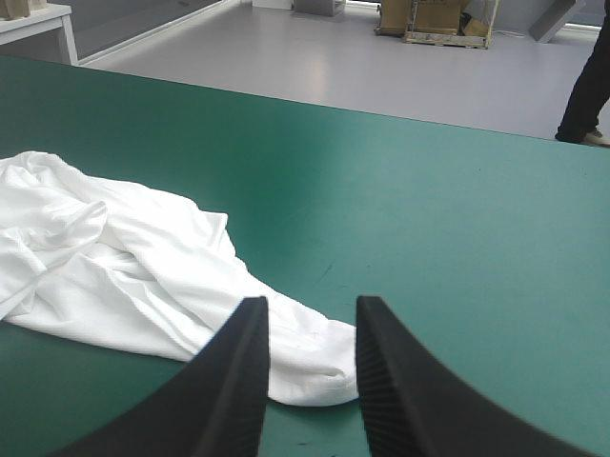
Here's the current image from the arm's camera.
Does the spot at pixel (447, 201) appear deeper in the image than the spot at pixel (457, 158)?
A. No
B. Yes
A
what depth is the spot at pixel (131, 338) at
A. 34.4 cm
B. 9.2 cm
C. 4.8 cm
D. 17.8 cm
A
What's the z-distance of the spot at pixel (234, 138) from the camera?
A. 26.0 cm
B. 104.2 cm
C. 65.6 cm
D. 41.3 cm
C
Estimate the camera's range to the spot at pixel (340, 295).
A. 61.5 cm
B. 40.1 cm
B
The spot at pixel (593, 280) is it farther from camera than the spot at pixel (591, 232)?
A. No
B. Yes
A
